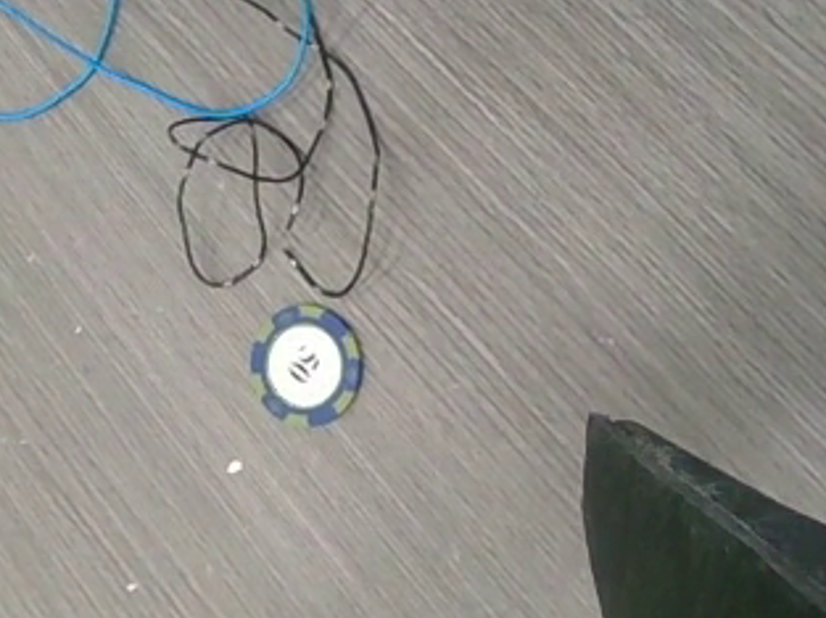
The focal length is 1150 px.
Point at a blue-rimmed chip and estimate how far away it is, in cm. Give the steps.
Location: (310, 368)
Edges: (307, 305), (307, 426)
Apparent span = 426 - 305 = 121 px
Real span ≈ 4.0 cm
Depth = focal length × real span / apparent span = 1150 × 4.0 / 121 = 38.0 cm
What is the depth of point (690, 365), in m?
0.325
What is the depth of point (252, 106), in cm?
38.3
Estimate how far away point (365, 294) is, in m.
0.371
